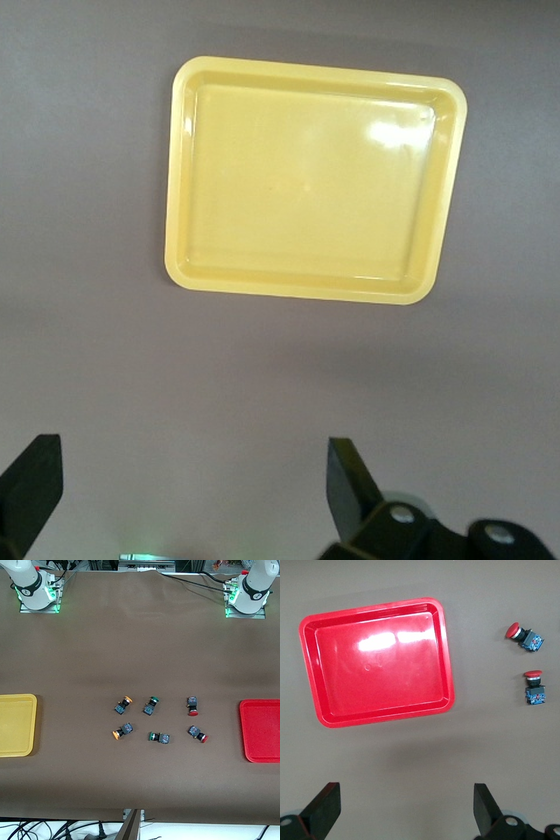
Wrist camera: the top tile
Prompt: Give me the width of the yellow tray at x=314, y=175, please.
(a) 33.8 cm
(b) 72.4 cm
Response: a

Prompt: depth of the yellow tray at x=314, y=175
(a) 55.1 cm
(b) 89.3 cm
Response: a

